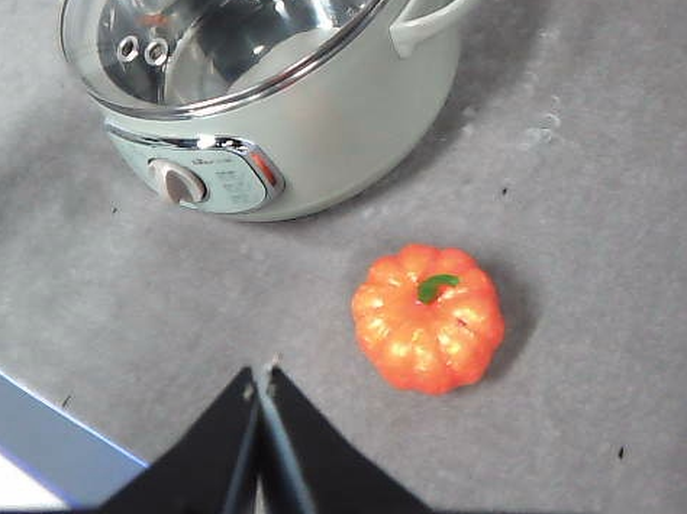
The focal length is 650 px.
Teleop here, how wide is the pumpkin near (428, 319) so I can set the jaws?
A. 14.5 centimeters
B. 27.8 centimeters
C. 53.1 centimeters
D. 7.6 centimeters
D

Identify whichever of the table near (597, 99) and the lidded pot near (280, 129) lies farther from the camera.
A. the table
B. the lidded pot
A

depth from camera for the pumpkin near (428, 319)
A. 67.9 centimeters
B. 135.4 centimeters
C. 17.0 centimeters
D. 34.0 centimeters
D

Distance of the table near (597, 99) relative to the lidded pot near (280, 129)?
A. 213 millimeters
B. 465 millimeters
A

